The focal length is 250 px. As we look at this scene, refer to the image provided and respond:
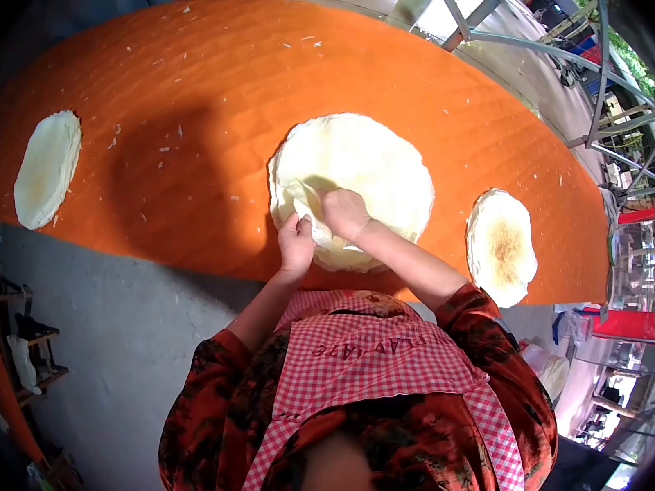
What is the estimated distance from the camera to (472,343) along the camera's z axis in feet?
0.868

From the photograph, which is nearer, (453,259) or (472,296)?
(472,296)

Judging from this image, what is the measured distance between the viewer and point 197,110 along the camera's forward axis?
0.510 metres

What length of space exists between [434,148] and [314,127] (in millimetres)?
373

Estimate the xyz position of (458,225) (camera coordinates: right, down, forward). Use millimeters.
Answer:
(390, -59, 675)

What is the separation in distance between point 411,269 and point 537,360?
2248mm

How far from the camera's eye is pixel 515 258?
2.396 ft

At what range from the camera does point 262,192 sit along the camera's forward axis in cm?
53.7

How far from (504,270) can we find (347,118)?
0.709m

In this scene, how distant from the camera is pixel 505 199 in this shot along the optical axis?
708 mm

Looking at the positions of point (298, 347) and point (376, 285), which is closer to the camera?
point (298, 347)

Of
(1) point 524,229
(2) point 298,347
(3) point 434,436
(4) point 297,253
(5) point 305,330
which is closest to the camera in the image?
(3) point 434,436

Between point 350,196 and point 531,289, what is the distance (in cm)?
95.7

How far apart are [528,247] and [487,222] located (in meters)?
0.290

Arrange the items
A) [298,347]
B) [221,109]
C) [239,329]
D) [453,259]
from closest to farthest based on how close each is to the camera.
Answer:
[298,347], [239,329], [221,109], [453,259]

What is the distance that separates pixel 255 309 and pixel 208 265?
19.0 cm

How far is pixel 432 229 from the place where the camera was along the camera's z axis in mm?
661

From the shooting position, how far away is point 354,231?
16.06 inches

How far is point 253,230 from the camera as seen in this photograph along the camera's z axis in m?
0.531

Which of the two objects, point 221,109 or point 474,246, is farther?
point 474,246

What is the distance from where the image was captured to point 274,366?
269 mm

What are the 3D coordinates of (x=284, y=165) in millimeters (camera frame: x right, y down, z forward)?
(-90, -169, 506)

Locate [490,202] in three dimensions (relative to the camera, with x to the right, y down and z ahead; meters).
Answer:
(0.530, -0.140, 0.688)
